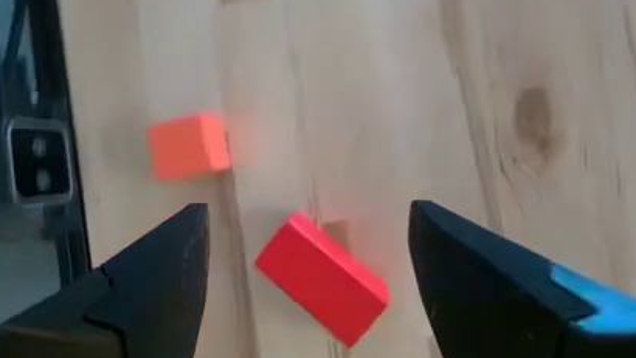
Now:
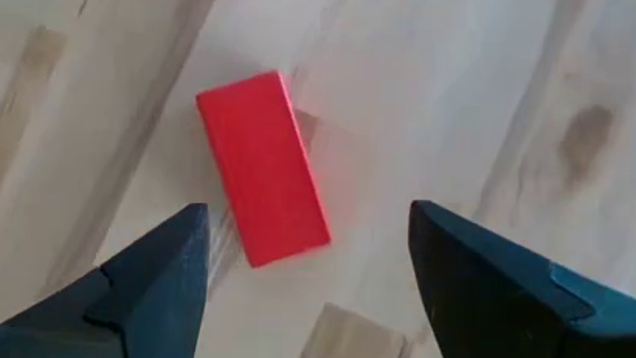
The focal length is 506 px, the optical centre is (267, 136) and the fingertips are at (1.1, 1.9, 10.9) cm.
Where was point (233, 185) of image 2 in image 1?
[307, 302]
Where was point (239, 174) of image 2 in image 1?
[305, 296]
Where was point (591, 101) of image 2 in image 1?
[519, 89]
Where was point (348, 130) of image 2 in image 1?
[367, 217]
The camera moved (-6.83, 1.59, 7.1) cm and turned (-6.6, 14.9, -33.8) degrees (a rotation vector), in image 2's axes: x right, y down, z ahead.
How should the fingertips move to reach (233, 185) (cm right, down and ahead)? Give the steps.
In image 1: (307, 302)
Lens distortion: small
Without the rotation = (307, 302) rotated by (6.6, -14.9, 33.8) degrees = (99, 203)
Shift in x = 99 - 233 = -134 px
Pixels from centre = 99 - 267 = -168 px
Depth = (focal length · move right - pixels from centre · move ahead) / shift = (506 · (-6.83) - (-168) · 7.1) / (-134) = (-3455.98 - (-1192.8)) / (-134) = -2263.18 / (-134) = 16.9 cm
Right of the camera = (x - centre x) · depth / focal length = (233 - 267) · 16.9 / 506 = -1.1 cm
Down from the camera = (y - centre y) · depth / focal length = (185 - 136) · 16.9 / 506 = 1.6 cm
Offset = (right, down, depth) - fingertips = (-1.1, 1.6, 16.9) - (1.1, 1.9, 10.9) = (-2.2, -0.3, 6.0) cm
Would the fingertips close on that exact spot? no
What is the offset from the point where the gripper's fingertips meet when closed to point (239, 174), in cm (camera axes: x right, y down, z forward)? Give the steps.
In image 1: (305, 296)
Lens distortion: small
Without the rotation = (305, 296) rotated by (6.6, -14.9, 33.8) degrees = (100, 197)
Shift in x = 100 - 239 = -139 px
Pixels from centre = 100 - 267 = -167 px
Depth = (focal length · move right - pixels from centre · move ahead) / shift = (506 · (-6.83) - (-167) · 7.1) / (-139) = (-3455.98 - (-1185.7)) / (-139) = -2270.28 / (-139) = 16.3 cm
Right of the camera = (x - centre x) · depth / focal length = (239 - 267) · 16.3 / 506 = -0.9 cm
Down from the camera = (y - centre y) · depth / focal length = (174 - 136) · 16.3 / 506 = 1.2 cm
Offset = (right, down, depth) - fingertips = (-0.9, 1.2, 16.3) - (1.1, 1.9, 10.9) = (-2.0, -0.7, 5.4) cm
Would the fingertips close on that exact spot? no
